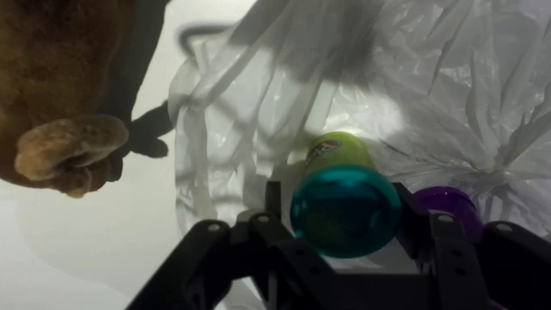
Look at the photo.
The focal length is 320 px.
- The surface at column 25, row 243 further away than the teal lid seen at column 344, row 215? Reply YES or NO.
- YES
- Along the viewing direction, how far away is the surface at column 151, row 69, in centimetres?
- Roughly 18.0 centimeters from the viewpoint.
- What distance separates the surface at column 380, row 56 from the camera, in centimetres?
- 15.7 centimeters from the camera.
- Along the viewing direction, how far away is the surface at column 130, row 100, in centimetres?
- About 19.1 centimeters from the camera.
